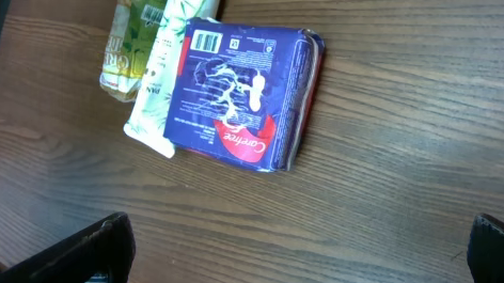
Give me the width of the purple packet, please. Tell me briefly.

From the image, the width of the purple packet is estimated at 5 inches.

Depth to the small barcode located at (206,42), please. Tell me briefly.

The small barcode located at (206,42) has a depth from the camera of 12 inches.

